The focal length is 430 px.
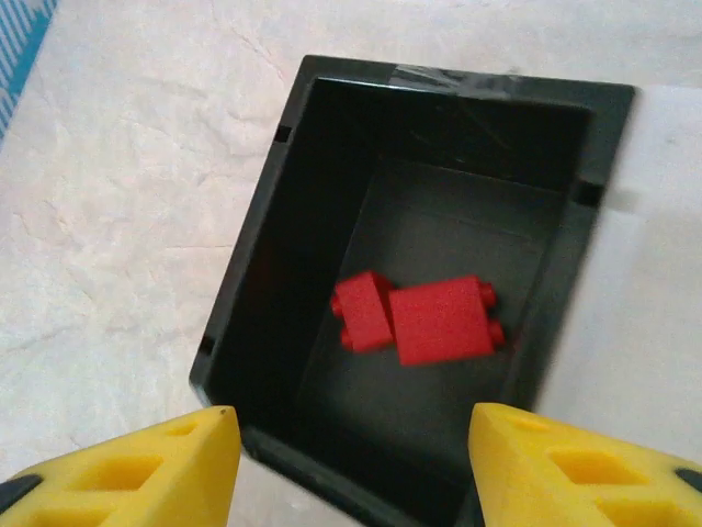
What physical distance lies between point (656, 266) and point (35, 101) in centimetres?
49.0

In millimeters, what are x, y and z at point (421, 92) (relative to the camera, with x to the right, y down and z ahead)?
(27, -61, 151)

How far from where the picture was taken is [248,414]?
0.643 feet

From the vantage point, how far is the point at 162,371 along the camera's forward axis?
27.9 cm

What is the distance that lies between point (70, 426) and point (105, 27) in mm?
325

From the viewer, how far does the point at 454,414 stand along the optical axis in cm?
20.0

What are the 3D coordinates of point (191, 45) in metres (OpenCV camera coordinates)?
(-0.115, -0.164, 0.319)

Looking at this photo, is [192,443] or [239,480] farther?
[239,480]

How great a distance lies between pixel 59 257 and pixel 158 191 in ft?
0.362

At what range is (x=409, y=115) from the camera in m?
0.173

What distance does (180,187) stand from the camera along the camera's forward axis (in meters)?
0.299

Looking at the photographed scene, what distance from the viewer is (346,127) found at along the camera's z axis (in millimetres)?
198

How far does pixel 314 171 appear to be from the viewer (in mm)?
188

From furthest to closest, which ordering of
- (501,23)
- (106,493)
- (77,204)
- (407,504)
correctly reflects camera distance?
1. (77,204)
2. (501,23)
3. (407,504)
4. (106,493)

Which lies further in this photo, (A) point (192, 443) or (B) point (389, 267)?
(B) point (389, 267)

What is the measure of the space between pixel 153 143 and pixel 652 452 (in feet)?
1.109

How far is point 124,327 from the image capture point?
300mm
